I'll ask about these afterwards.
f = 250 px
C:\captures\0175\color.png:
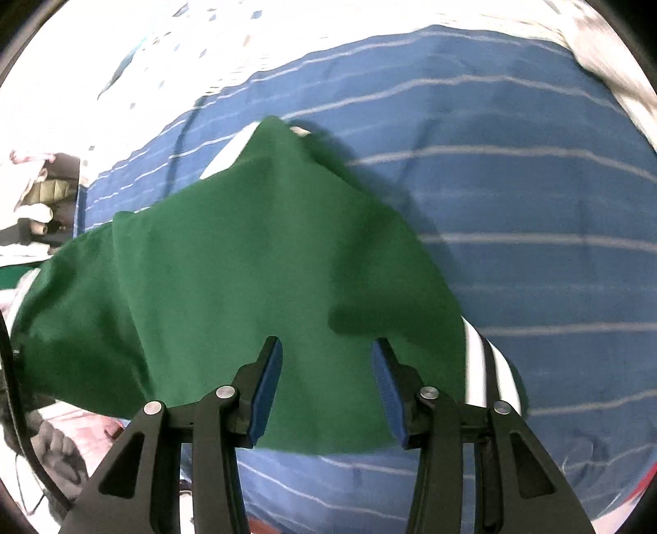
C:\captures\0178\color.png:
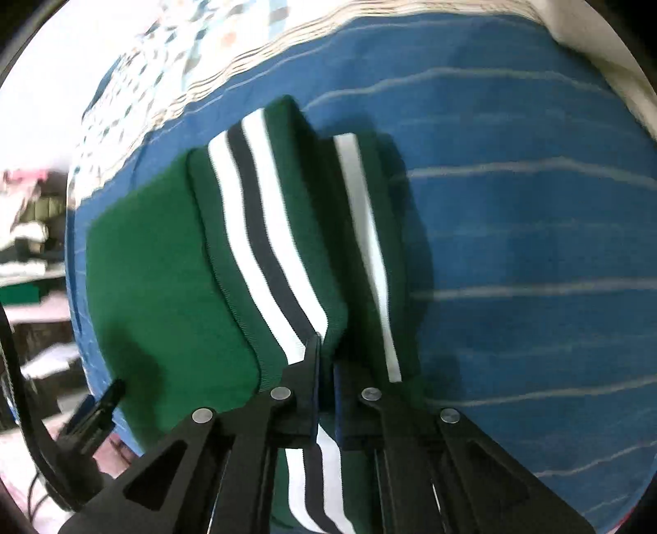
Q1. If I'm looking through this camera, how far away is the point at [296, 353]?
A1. roughly 12.6 centimeters

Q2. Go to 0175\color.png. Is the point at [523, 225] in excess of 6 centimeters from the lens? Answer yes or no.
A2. yes

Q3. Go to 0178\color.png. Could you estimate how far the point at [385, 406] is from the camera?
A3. roughly 7.2 centimeters

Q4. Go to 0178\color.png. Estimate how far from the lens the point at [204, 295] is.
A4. roughly 14.6 centimeters

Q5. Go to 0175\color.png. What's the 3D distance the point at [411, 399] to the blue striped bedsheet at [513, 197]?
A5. roughly 15.4 centimeters

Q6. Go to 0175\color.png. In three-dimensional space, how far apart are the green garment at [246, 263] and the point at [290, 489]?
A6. roughly 25.9 centimeters

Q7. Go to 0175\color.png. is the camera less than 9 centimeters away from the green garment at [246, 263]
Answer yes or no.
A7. no

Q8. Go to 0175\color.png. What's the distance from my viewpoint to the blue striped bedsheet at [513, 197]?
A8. roughly 13.5 centimeters

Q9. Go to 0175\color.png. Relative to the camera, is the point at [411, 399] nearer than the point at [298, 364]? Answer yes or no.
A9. yes

